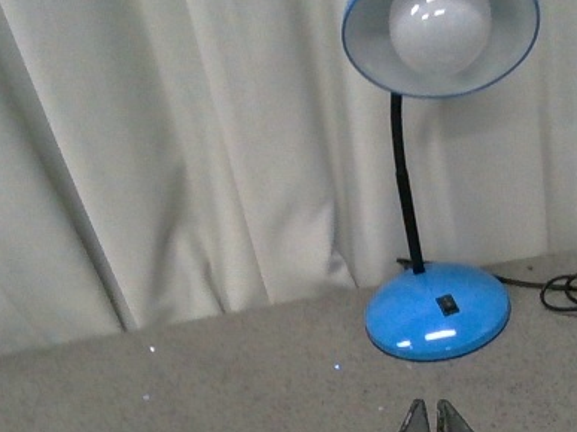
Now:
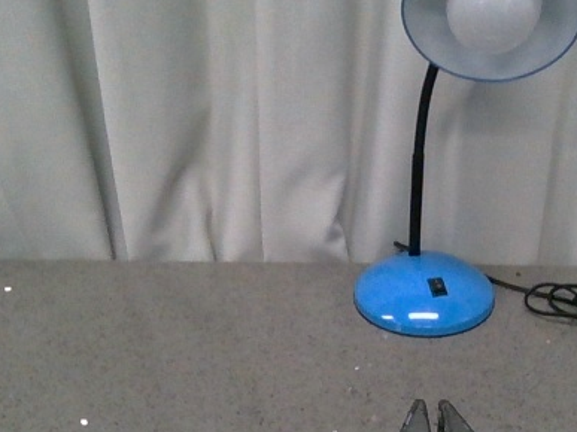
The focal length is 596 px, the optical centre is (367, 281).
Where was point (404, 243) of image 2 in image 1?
[407, 259]
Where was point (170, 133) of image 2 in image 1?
[149, 198]
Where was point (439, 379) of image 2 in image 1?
[465, 405]
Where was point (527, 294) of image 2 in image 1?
[542, 289]
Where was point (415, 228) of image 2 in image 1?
[414, 247]
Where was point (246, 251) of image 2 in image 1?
[251, 296]
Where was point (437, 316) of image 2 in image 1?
[454, 333]
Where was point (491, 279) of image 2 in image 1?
[502, 280]
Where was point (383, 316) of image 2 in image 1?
[399, 344]
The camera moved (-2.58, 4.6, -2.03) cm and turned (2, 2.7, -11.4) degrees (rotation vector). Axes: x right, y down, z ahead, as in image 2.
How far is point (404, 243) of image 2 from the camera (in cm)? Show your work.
Same point in image 1: (407, 259)
Lens distortion: small
With the camera's turn undone = (407, 259) rotated by (-2, -2.7, 11.4) degrees = (381, 285)
Parallax in y = 285 − 243 = 42 px
Pixels from centre = 285 − 281 = 4 px
Depth = (focal length × move down − pixels from centre × move ahead) / parallax = (596 × 4.6 − 4 × (-2.03)) / 42 = (2741.6 − (-8.12)) / 42 = 2749.72 / 42 = 65.5 cm
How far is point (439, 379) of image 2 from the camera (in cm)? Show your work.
Same point in image 1: (465, 405)
Lens distortion: small
With the camera's turn undone = (465, 405) rotated by (-2, -2.7, 11.4) degrees = (409, 440)
Parallax in y = 440 − 379 = 61 px
Pixels from centre = 440 − 281 = 159 px
Depth = (focal length × move down − pixels from centre × move ahead) / parallax = (596 × 4.6 − 159 × (-2.03)) / 61 = (2741.6 − (-322.77)) / 61 = 3064.37 / 61 = 50.2 cm
